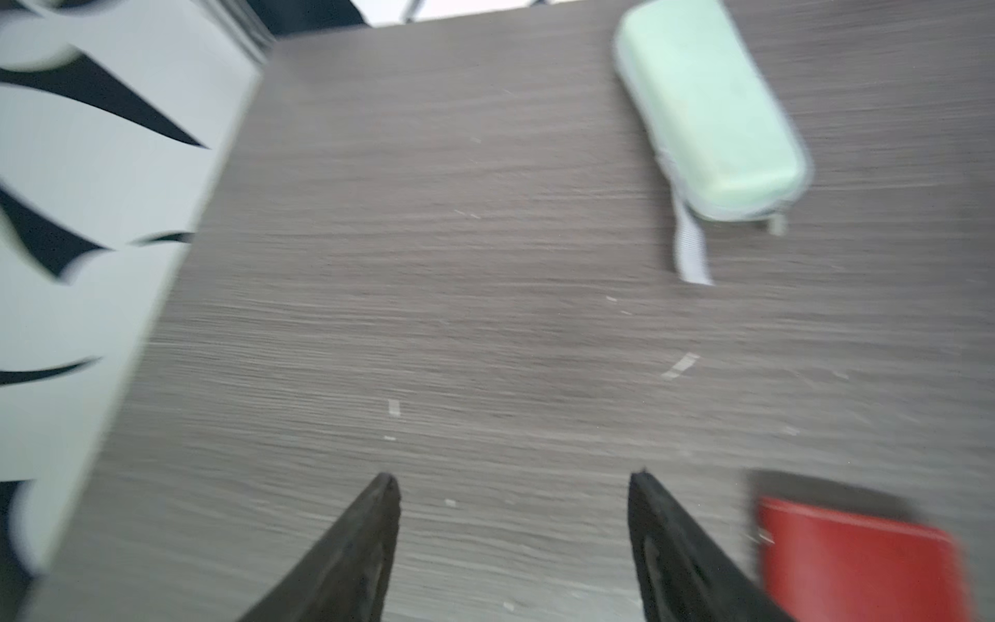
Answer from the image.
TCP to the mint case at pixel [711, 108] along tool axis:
17.9 centimeters
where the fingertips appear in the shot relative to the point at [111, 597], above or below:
above
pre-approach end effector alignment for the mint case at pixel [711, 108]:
12.9 centimeters right, 9.2 centimeters up
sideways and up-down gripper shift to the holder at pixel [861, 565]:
16.2 centimeters right, 8.2 centimeters down
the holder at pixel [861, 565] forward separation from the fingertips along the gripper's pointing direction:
2.7 centimeters
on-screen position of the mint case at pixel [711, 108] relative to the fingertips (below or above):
above
